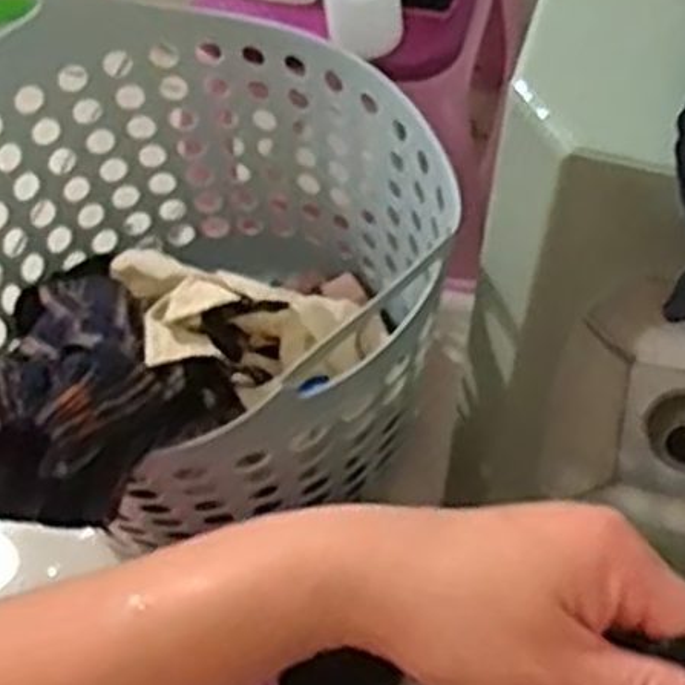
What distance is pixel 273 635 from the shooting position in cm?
33.8

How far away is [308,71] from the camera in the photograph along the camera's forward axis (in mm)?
908

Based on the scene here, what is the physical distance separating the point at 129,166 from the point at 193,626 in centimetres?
73.9

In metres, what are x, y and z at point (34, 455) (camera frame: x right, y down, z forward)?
(-0.169, 0.061, 0.657)

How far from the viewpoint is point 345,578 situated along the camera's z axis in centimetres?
33.6

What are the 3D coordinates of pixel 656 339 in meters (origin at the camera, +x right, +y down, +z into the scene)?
(0.306, -0.002, 1.069)

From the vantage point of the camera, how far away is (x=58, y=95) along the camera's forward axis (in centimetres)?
94.0

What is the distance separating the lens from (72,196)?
3.307 ft

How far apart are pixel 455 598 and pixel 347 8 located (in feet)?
2.133

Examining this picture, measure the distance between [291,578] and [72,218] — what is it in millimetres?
739

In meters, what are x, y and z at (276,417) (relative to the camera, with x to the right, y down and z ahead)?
(-0.036, 0.042, 0.660)

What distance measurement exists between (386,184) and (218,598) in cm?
66.4

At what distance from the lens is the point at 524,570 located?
0.334 meters

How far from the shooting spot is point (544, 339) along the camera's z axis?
69.2cm

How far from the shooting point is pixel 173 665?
33.7cm

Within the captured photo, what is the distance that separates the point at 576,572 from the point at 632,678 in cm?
3.4

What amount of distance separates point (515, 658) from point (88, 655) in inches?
4.79

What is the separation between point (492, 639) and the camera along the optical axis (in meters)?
0.331
